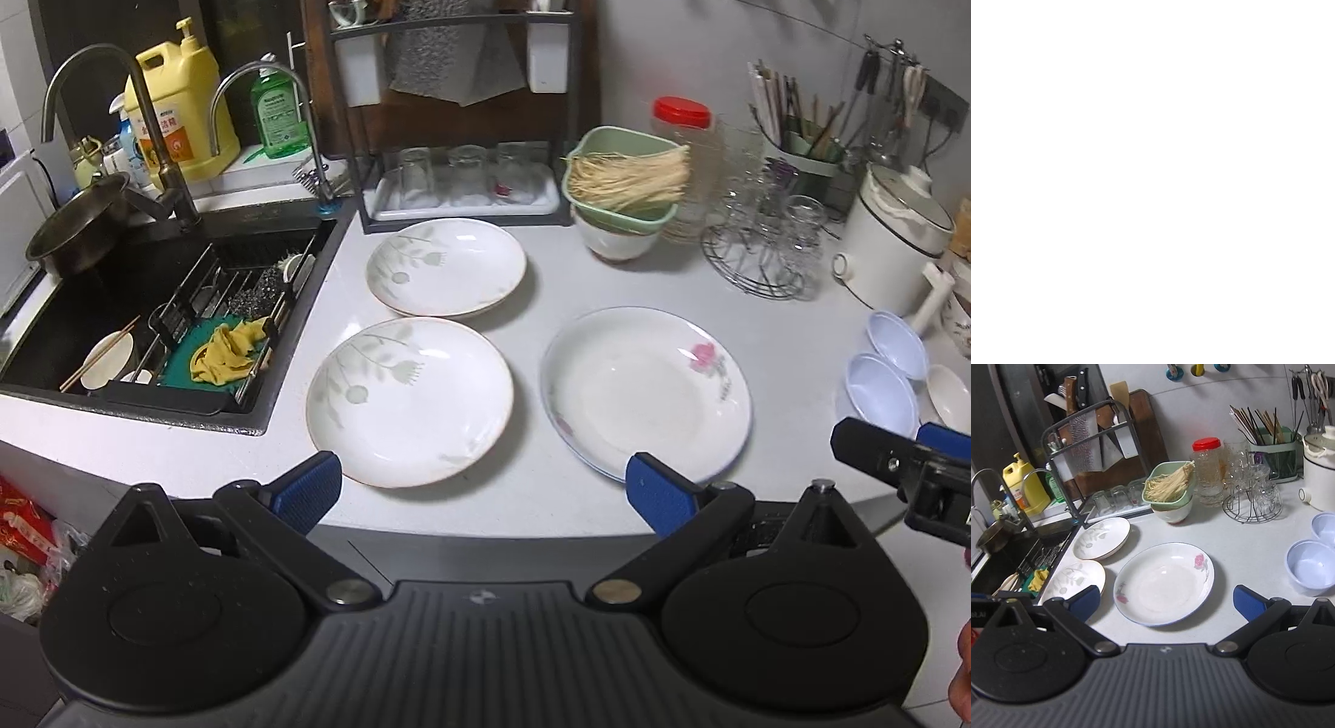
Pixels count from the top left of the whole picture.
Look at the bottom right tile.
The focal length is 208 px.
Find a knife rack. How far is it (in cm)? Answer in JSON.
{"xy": [1090, 436], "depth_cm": 50.8}
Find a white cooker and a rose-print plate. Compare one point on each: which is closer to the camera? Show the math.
White cooker: at (1328, 475), depth ≈ 36.6 cm
Rose-print plate: at (1163, 582), depth ≈ 41.3 cm
Compare the depths: 36.6 < 41.3
Closer to the camera: white cooker
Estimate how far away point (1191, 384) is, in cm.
53.0
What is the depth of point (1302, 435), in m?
0.535
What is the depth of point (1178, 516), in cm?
53.4
